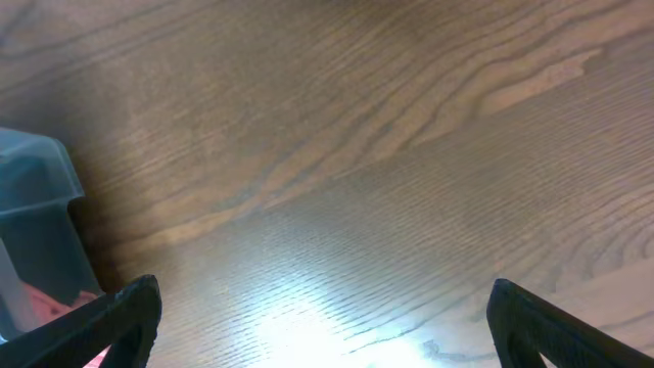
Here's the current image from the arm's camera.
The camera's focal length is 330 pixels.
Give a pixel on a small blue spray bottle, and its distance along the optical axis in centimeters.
not in view

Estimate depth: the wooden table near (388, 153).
31.2 cm

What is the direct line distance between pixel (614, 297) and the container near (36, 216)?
52.5 cm

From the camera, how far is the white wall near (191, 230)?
not visible

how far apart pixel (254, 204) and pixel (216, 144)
6.9 cm

